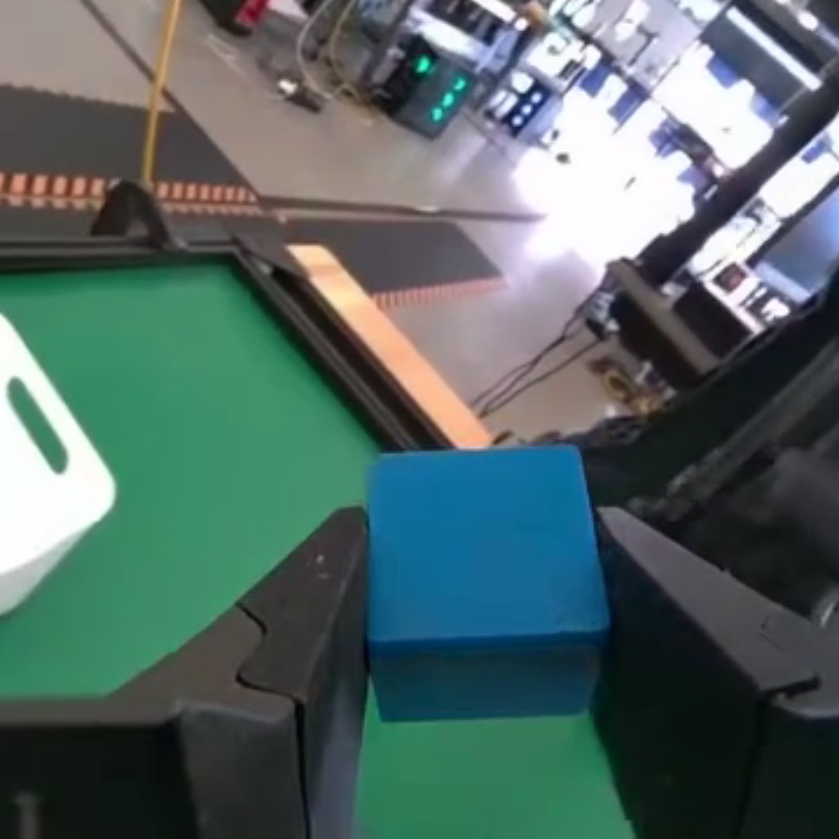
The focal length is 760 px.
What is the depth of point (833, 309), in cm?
42.4
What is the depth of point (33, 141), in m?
2.096
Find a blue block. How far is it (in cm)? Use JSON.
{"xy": [484, 571], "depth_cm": 9.3}
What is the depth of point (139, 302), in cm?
57.0
